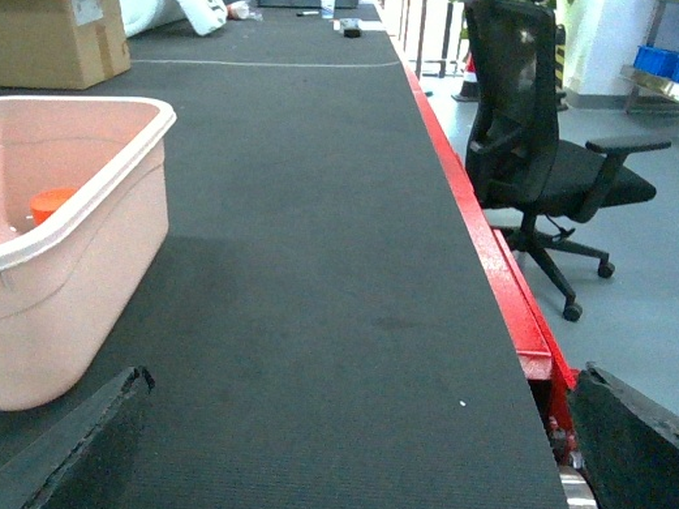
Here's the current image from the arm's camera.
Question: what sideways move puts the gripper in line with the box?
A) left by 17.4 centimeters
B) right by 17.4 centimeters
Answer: A

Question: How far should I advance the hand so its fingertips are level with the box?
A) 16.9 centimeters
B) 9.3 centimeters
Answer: A

